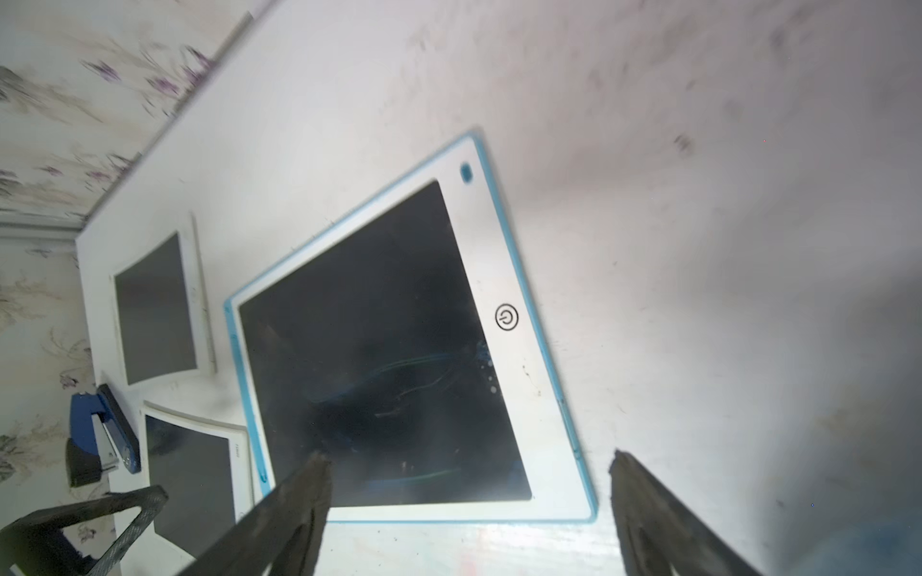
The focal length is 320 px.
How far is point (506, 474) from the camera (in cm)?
17.5
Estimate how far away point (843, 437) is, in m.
0.112
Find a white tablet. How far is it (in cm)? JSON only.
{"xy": [158, 294], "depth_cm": 38.8}
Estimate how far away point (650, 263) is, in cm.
13.8
